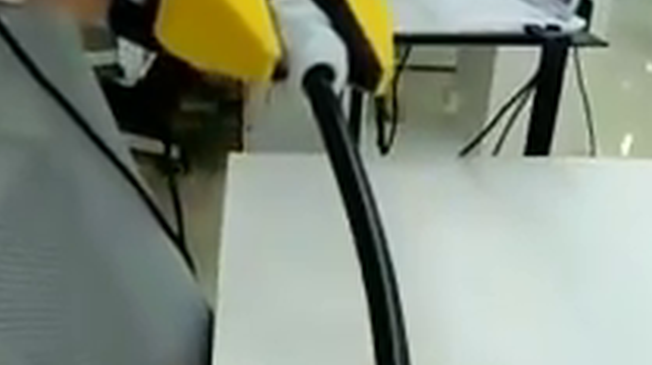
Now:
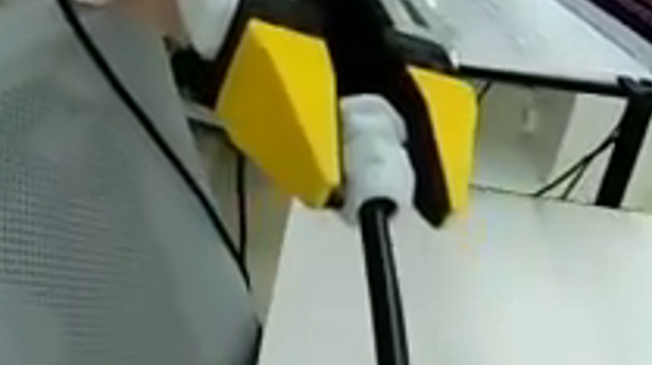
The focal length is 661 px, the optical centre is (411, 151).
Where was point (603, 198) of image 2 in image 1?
[531, 149]
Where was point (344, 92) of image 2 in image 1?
moved
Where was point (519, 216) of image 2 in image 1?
[451, 176]
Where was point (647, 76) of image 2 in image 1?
[552, 21]
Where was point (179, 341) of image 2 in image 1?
[133, 327]
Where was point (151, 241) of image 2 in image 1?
[92, 230]
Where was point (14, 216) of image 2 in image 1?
out of view
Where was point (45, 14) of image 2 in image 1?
out of view
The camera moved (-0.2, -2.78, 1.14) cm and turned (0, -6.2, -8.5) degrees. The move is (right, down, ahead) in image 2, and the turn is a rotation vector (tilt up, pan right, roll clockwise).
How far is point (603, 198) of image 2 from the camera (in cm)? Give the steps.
Match in image 1: (531, 149)
Lens distortion: too large to triangulate
Estimated depth ≈ 83.9 cm
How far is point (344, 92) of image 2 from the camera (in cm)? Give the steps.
Match in image 1: it moved, so can't triangulate
Estimated depth ≈ 19.9 cm
